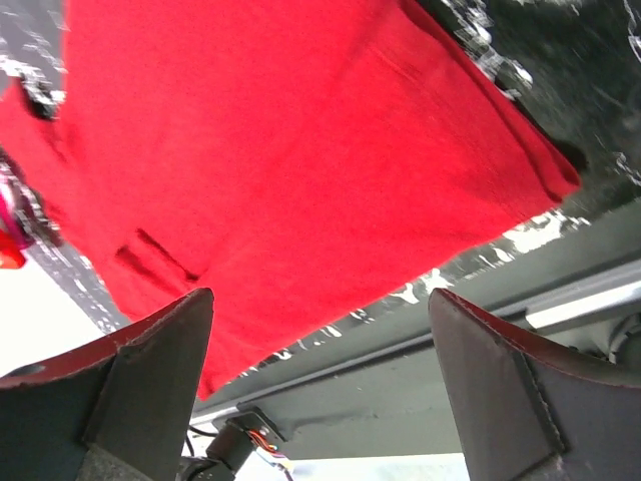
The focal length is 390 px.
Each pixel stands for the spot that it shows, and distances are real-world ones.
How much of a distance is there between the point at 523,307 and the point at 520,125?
0.413 ft

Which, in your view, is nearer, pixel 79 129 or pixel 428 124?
pixel 428 124

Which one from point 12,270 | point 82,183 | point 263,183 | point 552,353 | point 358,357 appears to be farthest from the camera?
point 12,270

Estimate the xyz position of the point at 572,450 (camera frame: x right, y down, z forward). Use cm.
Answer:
(4.2, 3.4, 6.5)

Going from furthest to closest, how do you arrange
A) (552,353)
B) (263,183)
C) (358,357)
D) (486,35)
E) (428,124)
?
(358,357) > (263,183) > (428,124) > (486,35) > (552,353)

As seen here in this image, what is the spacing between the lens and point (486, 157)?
8.53 inches

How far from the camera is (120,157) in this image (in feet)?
1.366

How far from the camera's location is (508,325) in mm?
103

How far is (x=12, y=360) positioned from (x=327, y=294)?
752 mm

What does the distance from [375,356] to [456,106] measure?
248 millimetres

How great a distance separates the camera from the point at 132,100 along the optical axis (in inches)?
13.96

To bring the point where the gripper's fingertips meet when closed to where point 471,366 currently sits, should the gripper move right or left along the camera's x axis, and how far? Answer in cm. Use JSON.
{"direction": "right", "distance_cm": 4.2}

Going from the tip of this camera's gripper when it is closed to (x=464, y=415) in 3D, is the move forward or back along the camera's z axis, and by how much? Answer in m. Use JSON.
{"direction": "back", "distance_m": 0.036}

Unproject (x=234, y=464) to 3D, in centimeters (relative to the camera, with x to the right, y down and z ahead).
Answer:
(-13.8, 33.8, 59.9)

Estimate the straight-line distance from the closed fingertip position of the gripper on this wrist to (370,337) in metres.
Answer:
0.231

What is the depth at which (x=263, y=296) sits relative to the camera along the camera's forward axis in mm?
406

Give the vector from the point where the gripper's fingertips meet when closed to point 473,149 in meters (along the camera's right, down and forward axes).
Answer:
(0.085, -0.072, 0.069)

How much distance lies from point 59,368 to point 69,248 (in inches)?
27.27

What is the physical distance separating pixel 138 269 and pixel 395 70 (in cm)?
44.8

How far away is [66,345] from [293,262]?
0.711m

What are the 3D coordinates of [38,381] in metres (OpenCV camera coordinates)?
(-0.048, 0.023, 0.065)

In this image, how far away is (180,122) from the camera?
33.7cm

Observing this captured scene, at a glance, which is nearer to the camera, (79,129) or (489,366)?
(489,366)

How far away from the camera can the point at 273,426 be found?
594mm

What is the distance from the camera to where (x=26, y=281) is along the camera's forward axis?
81.4cm

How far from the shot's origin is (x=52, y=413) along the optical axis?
61mm
